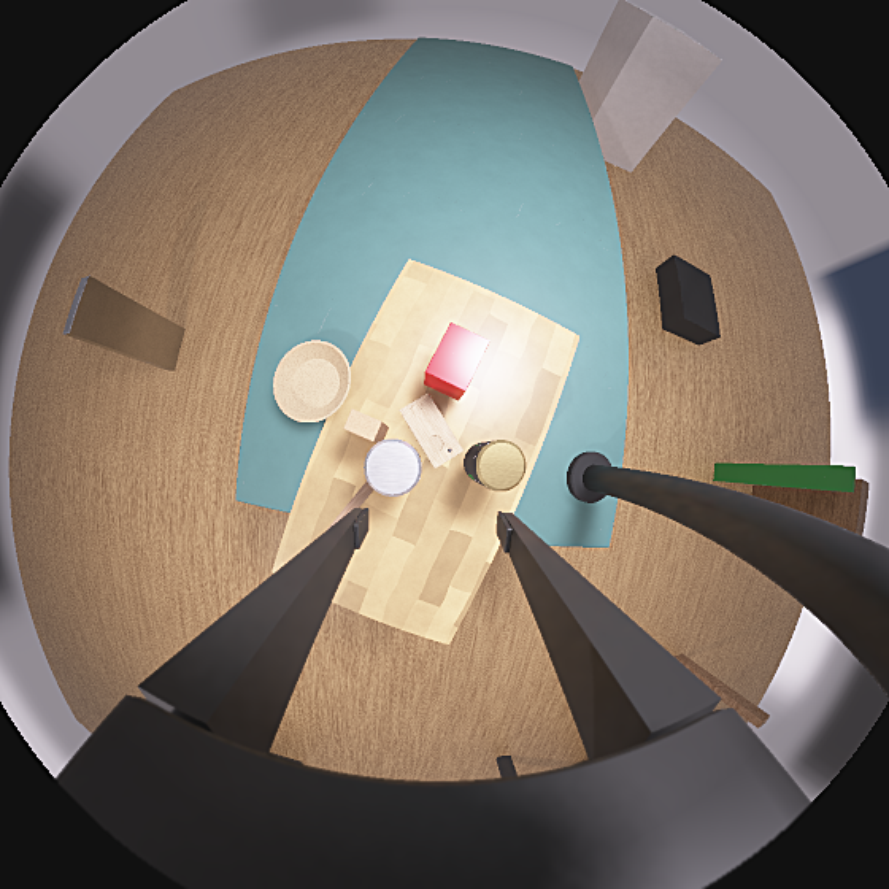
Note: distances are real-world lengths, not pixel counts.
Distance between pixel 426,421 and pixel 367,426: 121 mm
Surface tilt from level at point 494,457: 0°
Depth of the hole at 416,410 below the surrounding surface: 4 mm
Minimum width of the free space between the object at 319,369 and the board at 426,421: 85 mm
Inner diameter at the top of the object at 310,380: 128 mm
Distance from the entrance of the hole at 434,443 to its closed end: 6 mm
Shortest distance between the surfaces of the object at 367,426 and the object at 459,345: 89 mm
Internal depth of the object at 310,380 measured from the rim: 23 mm
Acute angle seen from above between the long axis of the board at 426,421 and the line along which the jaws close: 57°
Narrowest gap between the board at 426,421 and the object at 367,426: 27 mm
